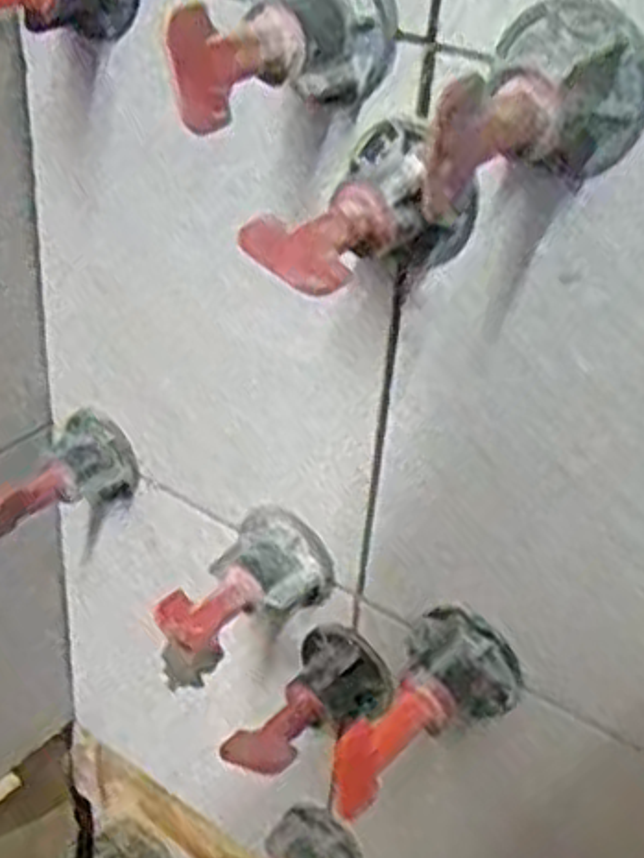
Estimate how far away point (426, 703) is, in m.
0.289
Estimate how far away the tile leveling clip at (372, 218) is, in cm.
24.1
